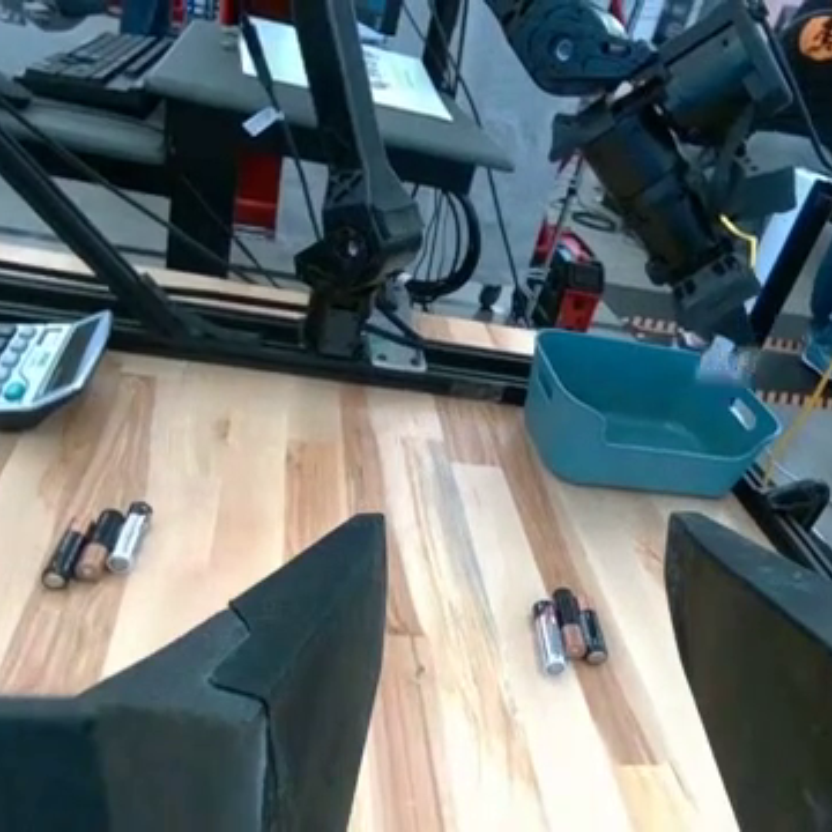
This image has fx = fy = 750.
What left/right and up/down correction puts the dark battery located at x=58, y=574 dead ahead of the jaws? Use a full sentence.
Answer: Aligning the claw with the dark battery located at x=58, y=574 in the gripper's frame takes 8.9 inches to the left and 6.4 inches down.
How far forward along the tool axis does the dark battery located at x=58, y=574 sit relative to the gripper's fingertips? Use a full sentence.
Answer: For the fingertips to be even with the dark battery located at x=58, y=574, the arm must advance 9.9 inches.
